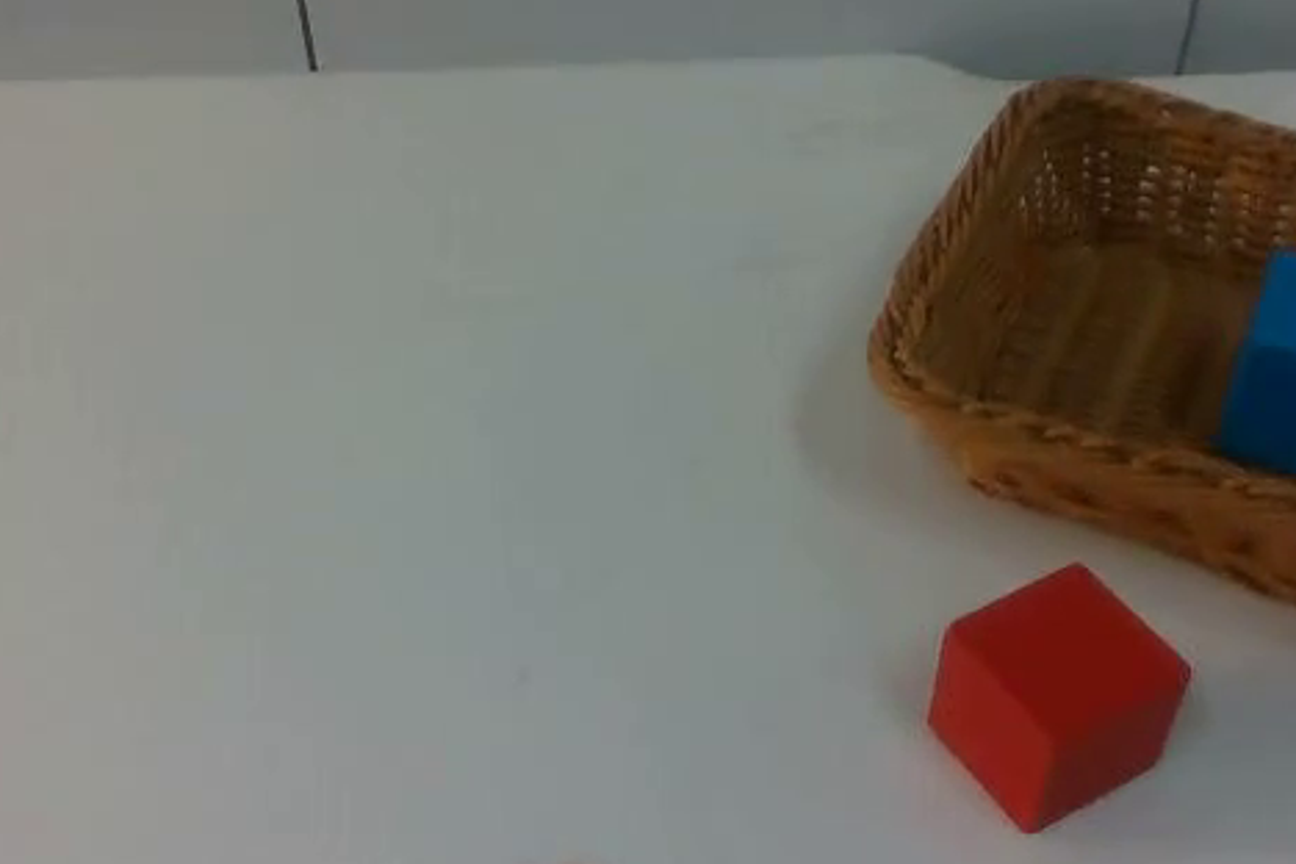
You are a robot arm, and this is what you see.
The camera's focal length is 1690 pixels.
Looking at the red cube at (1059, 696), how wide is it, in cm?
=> Close to 6.6 centimetres.
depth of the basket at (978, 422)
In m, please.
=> Estimated at 0.526 metres.
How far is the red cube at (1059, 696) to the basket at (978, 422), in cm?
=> approx 10.1 centimetres
